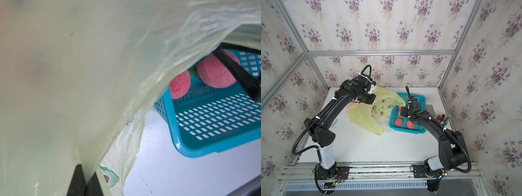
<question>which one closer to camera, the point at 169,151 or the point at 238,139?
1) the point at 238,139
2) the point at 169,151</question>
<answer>1)</answer>
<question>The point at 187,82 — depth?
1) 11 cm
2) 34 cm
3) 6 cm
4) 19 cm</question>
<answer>2)</answer>
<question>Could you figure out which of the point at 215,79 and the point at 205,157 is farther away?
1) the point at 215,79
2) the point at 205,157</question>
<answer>2)</answer>
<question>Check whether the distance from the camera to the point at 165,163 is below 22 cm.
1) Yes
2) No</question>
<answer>2)</answer>
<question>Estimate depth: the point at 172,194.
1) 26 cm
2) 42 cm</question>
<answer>2)</answer>
